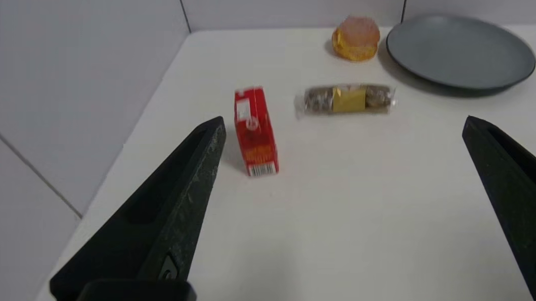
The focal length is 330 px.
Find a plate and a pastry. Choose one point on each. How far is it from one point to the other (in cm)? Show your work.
Plate: pixel (460, 50), depth ≈ 53.3 cm
Pastry: pixel (355, 38), depth ≈ 50.0 cm
Difference in the image plane ≈ 17.8 cm
Depth difference = 53.3 − 50.0 = 3.3 cm
Distance = √(difference in the image plane² + depth difference²) = √(17.8² + 3.3²) = 18.1 cm
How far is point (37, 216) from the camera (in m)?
0.285
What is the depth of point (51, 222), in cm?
30.0
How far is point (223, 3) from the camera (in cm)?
59.1
